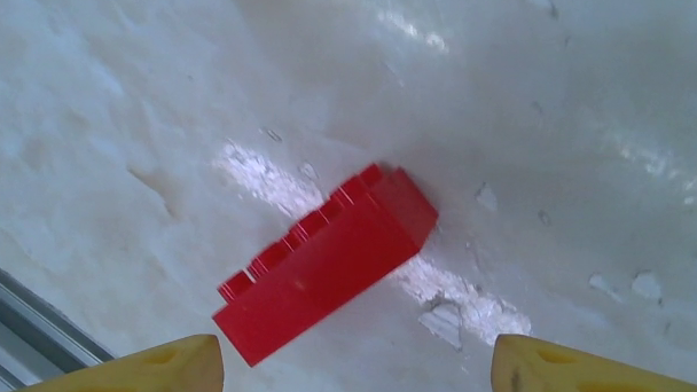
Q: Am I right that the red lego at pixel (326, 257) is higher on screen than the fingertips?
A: yes
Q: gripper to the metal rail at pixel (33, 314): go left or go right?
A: left
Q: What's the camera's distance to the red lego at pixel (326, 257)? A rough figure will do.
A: roughly 11 centimeters
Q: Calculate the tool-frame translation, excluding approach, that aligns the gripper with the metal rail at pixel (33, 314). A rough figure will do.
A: left 15 centimeters; down 7 centimeters
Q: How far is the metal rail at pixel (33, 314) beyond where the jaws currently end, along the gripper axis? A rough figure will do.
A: roughly 9 centimeters
